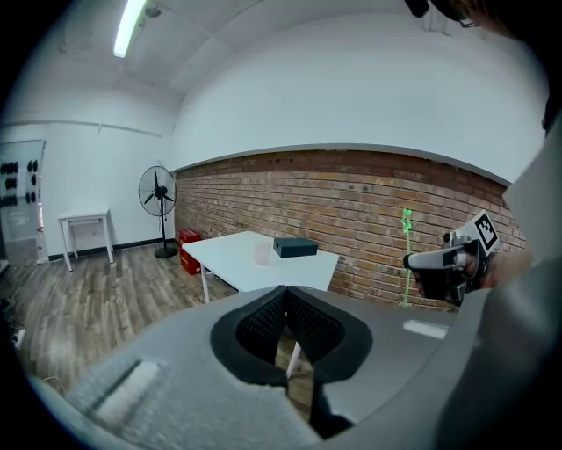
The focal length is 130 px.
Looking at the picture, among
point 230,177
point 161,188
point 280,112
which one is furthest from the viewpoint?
point 161,188

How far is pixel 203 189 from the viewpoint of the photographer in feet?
5.114

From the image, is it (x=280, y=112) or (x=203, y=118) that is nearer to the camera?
(x=280, y=112)

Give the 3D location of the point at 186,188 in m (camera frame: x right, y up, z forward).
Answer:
(-1.539, 0.559, 1.832)

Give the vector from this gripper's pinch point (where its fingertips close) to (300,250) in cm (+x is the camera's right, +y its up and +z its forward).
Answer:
(9.9, -10.7, 64.1)

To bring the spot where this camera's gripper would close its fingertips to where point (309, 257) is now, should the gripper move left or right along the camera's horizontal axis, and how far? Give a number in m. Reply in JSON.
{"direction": "right", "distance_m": 0.154}

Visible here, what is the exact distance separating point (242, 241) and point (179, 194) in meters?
2.013

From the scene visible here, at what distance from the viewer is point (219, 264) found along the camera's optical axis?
22.24 inches

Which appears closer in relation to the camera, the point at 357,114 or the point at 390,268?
the point at 357,114

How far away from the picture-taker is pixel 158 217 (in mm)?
2074

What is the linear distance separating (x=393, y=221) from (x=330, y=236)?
40.8 centimetres

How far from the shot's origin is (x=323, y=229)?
0.871 m

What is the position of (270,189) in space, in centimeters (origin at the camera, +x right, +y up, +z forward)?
(-9.2, 27.4, 105.0)

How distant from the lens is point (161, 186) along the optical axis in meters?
1.605

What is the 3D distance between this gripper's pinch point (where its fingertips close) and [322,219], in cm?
80.7

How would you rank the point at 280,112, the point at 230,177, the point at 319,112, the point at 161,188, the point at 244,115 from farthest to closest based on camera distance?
the point at 161,188 → the point at 230,177 → the point at 244,115 → the point at 280,112 → the point at 319,112

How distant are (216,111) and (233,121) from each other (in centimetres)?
45.0

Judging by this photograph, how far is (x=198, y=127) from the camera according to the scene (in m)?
1.342

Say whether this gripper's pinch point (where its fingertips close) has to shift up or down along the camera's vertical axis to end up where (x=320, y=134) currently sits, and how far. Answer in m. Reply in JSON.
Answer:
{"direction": "up", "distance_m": 0.581}

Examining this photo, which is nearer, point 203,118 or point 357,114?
point 357,114

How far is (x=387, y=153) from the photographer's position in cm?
62.5

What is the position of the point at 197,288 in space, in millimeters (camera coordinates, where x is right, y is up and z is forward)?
(-979, -756, 1284)

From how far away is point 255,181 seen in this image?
1.123 m

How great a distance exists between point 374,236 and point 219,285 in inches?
65.04

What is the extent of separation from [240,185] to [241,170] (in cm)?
15.5

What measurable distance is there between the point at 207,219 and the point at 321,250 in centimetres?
139.7

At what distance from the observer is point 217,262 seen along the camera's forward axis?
0.575 meters
